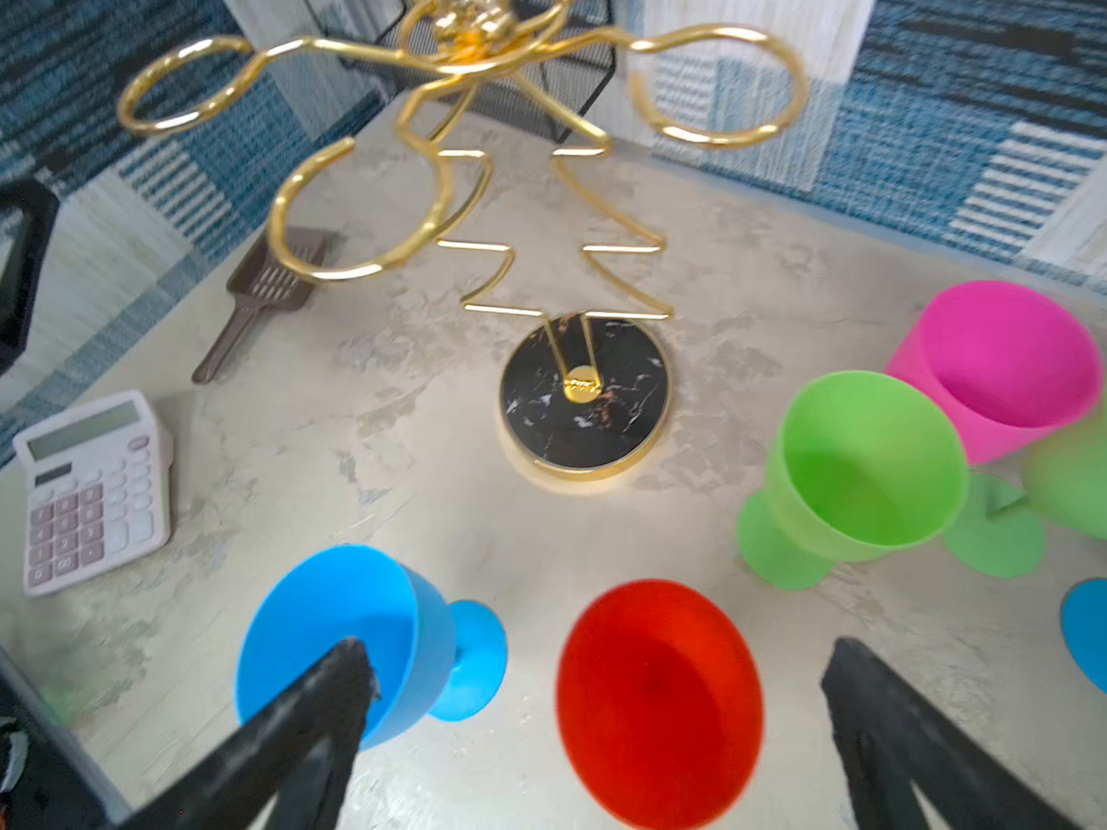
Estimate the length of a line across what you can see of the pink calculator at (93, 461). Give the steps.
Actual size ≈ 15.0 cm
Edges: (89, 402), (102, 572)
Size in the image = sqrt((102 - 89)^2 + (572 - 402)^2) = 170 px
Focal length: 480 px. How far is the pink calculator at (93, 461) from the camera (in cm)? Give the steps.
Distance = focal length * actual size / size in the image = 480 * 15.0 / 170 = 42.4 cm
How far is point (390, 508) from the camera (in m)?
0.412
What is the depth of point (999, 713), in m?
0.309
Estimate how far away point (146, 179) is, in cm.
54.1
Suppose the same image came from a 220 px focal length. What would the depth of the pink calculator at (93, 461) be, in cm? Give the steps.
Distance = focal length * actual size / size in the image = 220 * 15.0 / 170 = 19.4 cm
